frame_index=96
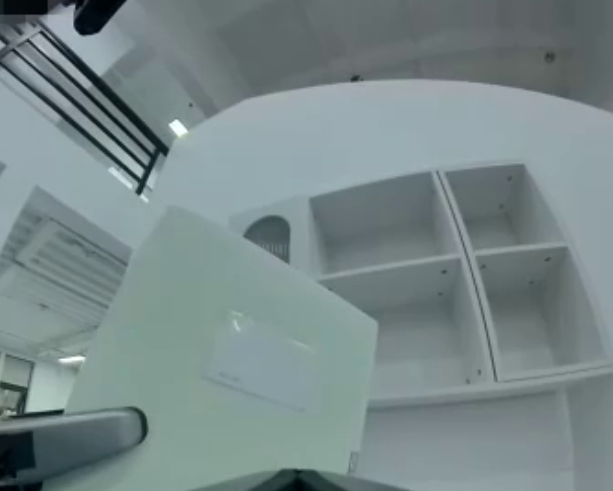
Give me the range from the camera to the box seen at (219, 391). That's 165 mm.
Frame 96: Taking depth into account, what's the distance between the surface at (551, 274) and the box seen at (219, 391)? 895 mm
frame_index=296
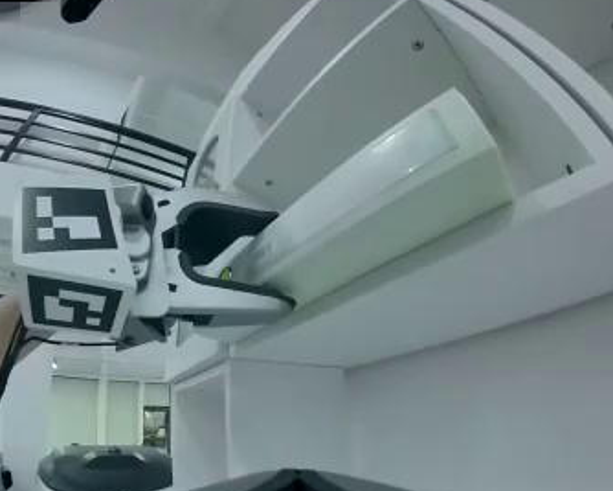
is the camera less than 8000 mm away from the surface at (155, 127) yep
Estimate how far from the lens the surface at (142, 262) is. Approximately 165 mm.
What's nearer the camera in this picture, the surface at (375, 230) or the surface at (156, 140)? the surface at (375, 230)
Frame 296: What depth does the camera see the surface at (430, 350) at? Its depth is about 363 mm.
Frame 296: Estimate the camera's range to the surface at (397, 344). Its depth is about 334 mm.
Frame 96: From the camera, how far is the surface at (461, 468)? 531 mm, roughly.
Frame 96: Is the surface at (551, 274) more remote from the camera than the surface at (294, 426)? yep
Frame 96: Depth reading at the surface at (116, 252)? Estimated at 1815 mm.
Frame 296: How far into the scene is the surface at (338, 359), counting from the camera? It's about 383 mm away.
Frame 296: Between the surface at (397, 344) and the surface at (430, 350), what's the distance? 71 mm
